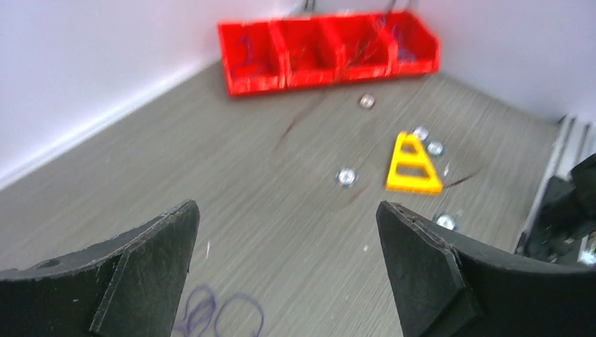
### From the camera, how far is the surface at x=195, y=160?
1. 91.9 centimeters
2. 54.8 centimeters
2. 54.8 centimeters

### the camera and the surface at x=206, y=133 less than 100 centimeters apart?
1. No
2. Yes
2. Yes

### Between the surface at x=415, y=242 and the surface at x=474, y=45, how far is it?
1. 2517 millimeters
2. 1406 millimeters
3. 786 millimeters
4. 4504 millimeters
3. 786 millimeters

